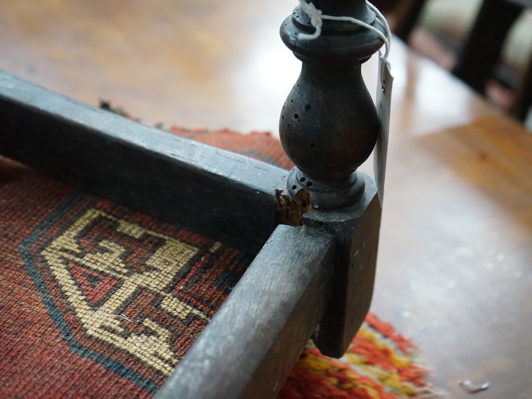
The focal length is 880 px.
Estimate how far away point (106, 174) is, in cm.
46.4
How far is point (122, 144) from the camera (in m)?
0.442
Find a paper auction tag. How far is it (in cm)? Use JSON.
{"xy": [383, 125], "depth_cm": 38.9}
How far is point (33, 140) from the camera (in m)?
0.477
